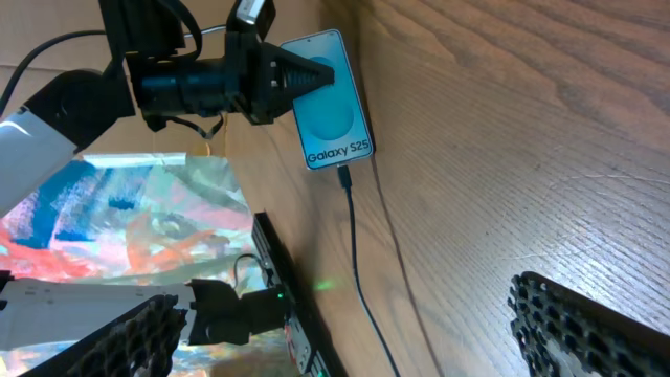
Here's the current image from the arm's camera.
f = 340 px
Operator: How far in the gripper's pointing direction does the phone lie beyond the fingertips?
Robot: 27.1cm
